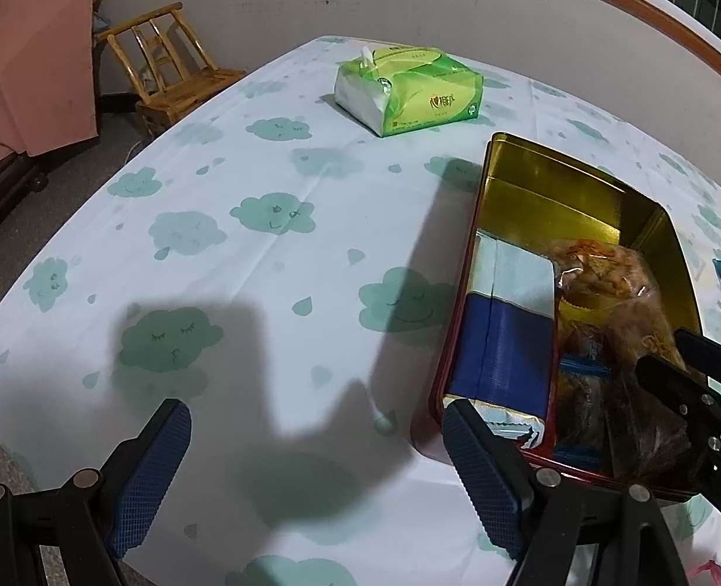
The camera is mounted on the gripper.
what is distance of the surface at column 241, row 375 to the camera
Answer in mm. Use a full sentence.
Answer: The surface at column 241, row 375 lies at roughly 186 millimetres from the camera.
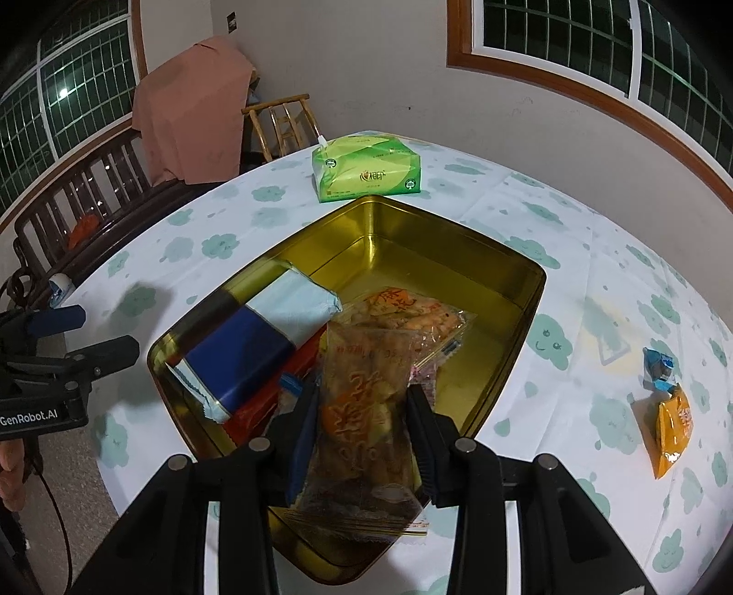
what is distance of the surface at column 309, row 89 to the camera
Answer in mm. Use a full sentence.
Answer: The surface at column 309, row 89 lies at roughly 1296 millimetres from the camera.
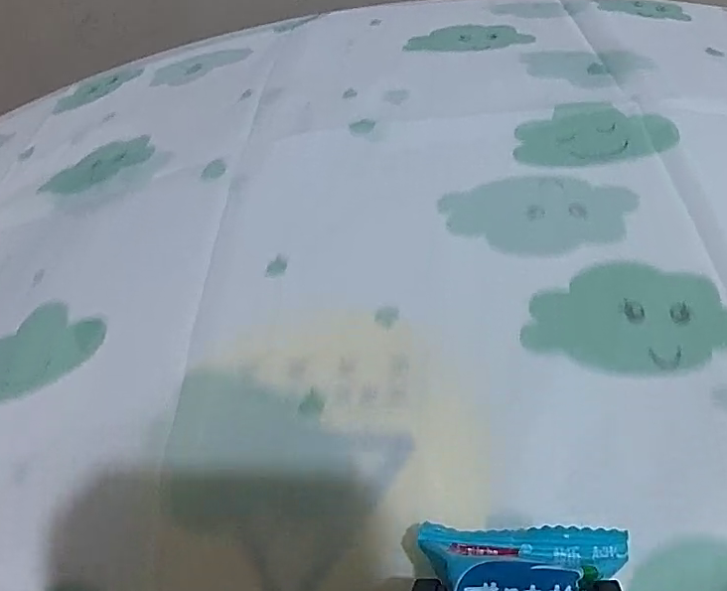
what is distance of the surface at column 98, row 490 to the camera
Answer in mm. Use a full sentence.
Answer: The surface at column 98, row 490 lies at roughly 162 millimetres from the camera.
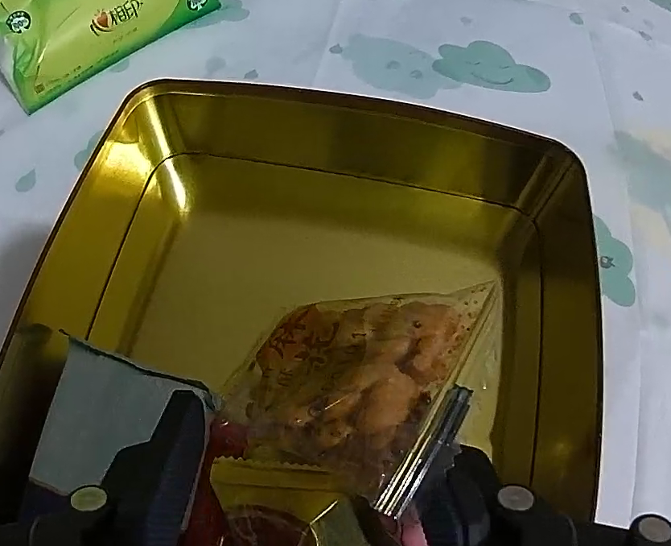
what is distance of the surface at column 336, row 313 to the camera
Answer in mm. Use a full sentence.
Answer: The surface at column 336, row 313 lies at roughly 153 millimetres from the camera.
